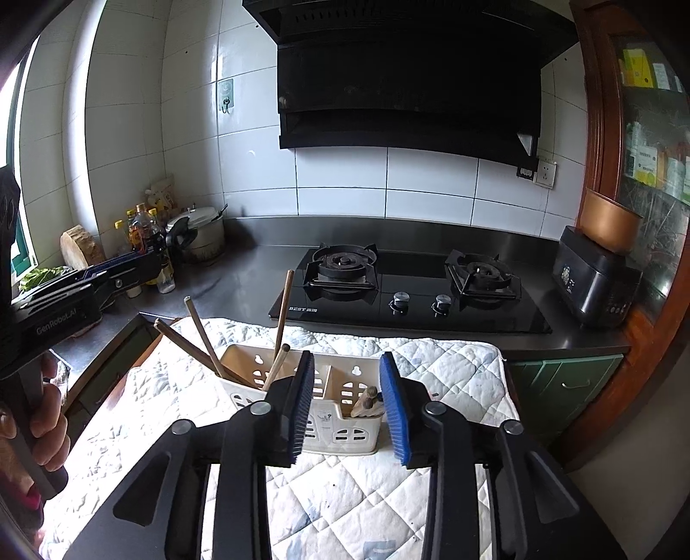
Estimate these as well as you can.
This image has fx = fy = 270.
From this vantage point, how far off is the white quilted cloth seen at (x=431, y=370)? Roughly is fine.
45 cm.
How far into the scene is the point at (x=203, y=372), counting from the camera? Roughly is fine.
44 cm.
